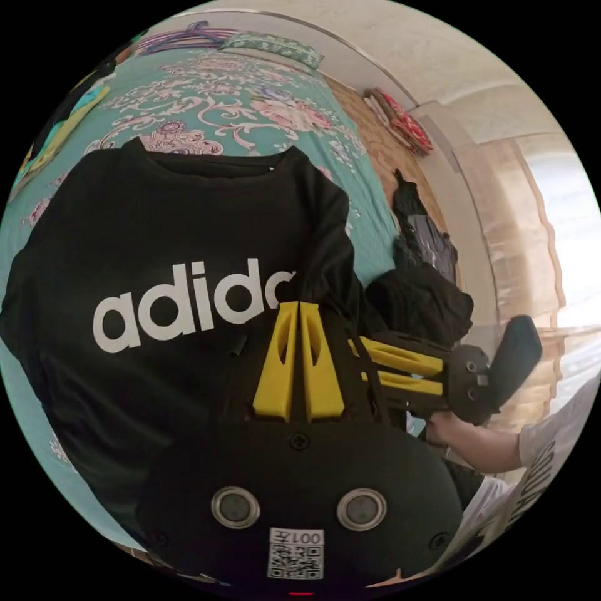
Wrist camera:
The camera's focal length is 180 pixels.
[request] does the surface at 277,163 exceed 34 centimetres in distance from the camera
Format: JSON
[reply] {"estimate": false}
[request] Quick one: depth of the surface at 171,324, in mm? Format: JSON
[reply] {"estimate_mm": 137}
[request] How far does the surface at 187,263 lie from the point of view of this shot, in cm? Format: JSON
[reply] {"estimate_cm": 14.9}
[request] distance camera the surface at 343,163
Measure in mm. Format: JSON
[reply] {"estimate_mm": 337}
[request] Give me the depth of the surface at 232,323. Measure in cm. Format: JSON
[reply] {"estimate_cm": 17.0}
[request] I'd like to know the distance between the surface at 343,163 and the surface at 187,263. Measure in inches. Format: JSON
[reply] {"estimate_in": 16.2}
